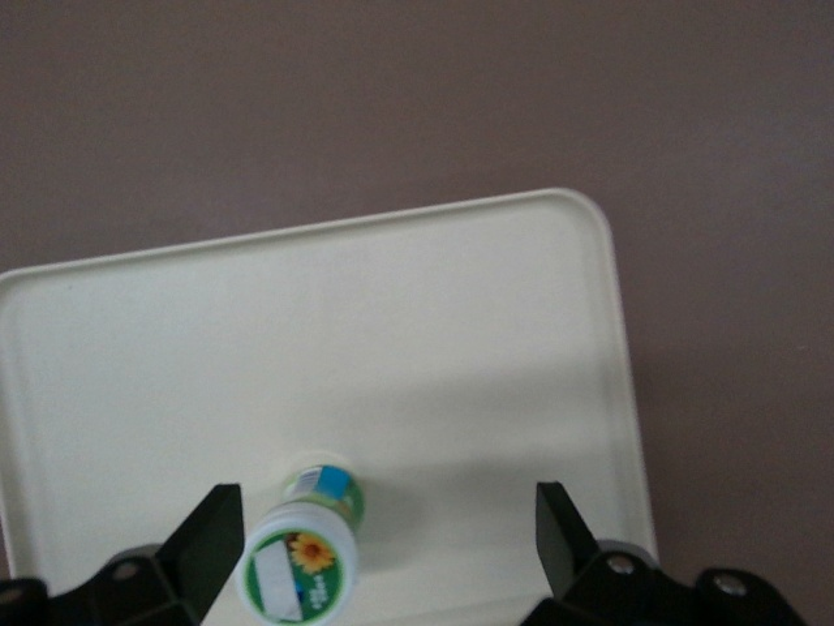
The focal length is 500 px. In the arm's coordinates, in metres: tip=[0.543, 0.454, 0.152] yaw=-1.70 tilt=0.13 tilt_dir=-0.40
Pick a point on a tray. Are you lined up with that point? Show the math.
Tray: at (430, 326)
Going straight down, the gripper lands at: (400, 399)
Offset right in the image ≈ 0.020 m
Offset up in the image ≈ 0.045 m
Image right, in the arm's axes = (cos(yaw), sin(yaw)) = (cos(-1.70), sin(-1.70)) = (-0.129, -0.992)
Image up, in the arm's axes = (-sin(yaw), cos(yaw)) = (0.992, -0.129)
Move = offset right * image right + offset up * image up = 0.020 * (-0.129, -0.992) + 0.045 * (0.992, -0.129) = (0.042, -0.026) m
Target = tip + move = (0.543, 0.454) + (0.042, -0.026) = (0.585, 0.428) m
Distance to move = sqrt(0.042^2 + (-0.026)^2) = 0.049 m
Lined up (within 0.02 m)? 0.049 >= 0.02, so no
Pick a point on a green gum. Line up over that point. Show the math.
Green gum: at (301, 565)
Going straight down, the gripper lands at: (400, 399)
Offset right in the image ≈ -0.041 m
Offset up in the image ≈ -0.052 m
Image right, in the arm's axes = (cos(yaw), sin(yaw)) = (cos(-1.70), sin(-1.70)) = (-0.129, -0.992)
Image up, in the arm's axes = (-sin(yaw), cos(yaw)) = (0.992, -0.129)
Move = offset right * image right + offset up * image up = -0.041 * (-0.129, -0.992) + (-0.052) * (0.992, -0.129) = (-0.046, 0.047) m
Target = tip + move = (0.543, 0.454) + (-0.046, 0.047) = (0.497, 0.501) m
Distance to move = sqrt((-0.046)^2 + 0.047^2) = 0.066 m
Already lined up (within 0.02 m)? 0.066 >= 0.02, so no
